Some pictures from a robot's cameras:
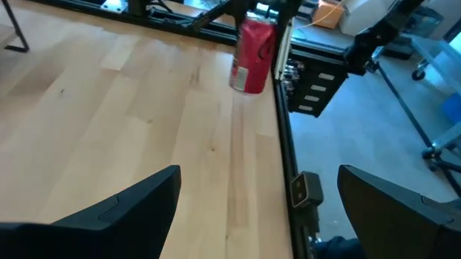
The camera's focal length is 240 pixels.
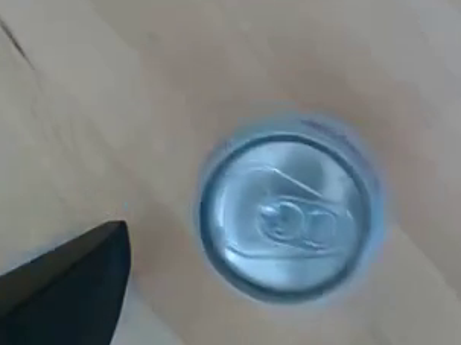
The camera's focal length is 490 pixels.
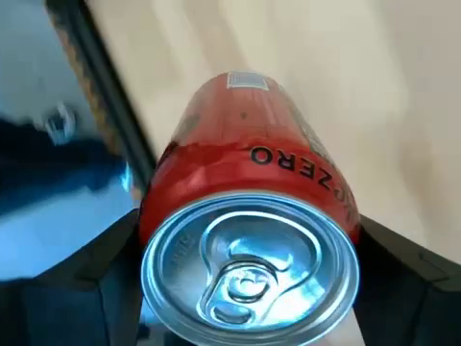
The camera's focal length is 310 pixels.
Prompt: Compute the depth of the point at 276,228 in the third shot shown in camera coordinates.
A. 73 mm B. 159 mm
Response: A. 73 mm

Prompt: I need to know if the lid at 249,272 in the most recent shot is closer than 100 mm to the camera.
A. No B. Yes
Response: B. Yes

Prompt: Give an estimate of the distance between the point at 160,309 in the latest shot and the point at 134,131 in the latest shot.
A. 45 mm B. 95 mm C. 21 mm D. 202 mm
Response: D. 202 mm

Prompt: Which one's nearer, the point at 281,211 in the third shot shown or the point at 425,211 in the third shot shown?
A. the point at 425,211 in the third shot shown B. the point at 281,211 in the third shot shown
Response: B. the point at 281,211 in the third shot shown

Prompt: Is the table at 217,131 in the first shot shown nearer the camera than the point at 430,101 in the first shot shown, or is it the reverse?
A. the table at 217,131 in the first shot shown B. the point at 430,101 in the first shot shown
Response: A. the table at 217,131 in the first shot shown

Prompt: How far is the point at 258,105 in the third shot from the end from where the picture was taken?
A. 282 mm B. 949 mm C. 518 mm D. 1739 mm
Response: C. 518 mm

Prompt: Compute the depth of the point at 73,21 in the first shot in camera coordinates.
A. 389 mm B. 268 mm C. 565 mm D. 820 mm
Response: C. 565 mm

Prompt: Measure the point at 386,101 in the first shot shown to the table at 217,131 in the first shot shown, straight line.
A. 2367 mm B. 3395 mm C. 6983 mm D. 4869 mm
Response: A. 2367 mm

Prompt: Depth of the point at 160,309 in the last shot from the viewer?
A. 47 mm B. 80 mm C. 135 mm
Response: B. 80 mm

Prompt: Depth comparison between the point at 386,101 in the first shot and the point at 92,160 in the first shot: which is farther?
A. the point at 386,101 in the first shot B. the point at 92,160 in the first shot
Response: A. the point at 386,101 in the first shot

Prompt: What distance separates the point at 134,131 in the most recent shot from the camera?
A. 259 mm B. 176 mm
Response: A. 259 mm

